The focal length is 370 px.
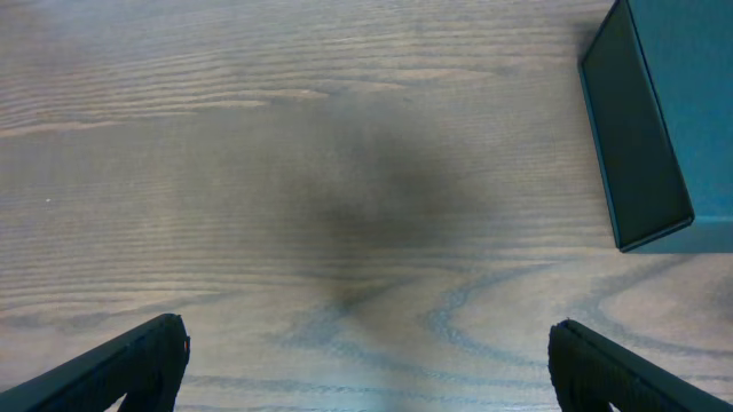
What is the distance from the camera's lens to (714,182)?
0.689 feet

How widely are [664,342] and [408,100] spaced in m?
0.276

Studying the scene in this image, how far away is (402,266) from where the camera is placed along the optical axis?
297mm

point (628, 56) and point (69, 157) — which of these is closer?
point (628, 56)

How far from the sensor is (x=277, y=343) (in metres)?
0.286

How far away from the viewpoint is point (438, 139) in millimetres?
333

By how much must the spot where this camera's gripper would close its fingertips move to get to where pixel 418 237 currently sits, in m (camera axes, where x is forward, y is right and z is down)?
(0.208, 0.041, -0.009)

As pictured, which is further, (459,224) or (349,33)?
(349,33)

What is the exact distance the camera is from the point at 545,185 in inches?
12.13

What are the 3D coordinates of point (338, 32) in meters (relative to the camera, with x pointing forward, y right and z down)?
(0.388, -0.032, -0.182)

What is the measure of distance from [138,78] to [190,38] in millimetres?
71

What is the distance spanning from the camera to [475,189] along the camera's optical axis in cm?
31.3

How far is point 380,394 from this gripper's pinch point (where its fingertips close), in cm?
19.9

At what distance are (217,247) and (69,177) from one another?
0.179 meters

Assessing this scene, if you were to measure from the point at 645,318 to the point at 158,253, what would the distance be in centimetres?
38.9

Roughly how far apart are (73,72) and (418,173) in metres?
0.399

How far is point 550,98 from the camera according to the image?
33.6 centimetres

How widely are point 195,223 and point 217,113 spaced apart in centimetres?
11.4

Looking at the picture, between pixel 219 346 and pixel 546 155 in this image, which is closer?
pixel 219 346

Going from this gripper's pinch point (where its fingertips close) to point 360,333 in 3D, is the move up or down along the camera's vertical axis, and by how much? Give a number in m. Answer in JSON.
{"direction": "down", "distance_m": 0.063}

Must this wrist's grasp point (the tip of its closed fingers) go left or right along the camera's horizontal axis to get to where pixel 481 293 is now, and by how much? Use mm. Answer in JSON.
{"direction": "right", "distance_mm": 87}

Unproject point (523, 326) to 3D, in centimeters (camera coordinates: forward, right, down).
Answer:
(27.2, 11.4, 8.8)

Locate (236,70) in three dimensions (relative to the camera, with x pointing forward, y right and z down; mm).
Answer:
(385, -138, -142)

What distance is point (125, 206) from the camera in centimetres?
34.2

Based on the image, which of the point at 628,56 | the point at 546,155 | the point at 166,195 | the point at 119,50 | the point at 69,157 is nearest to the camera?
the point at 628,56

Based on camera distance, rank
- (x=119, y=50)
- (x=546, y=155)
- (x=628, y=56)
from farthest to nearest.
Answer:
(x=119, y=50), (x=546, y=155), (x=628, y=56)

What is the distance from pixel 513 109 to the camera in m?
0.336
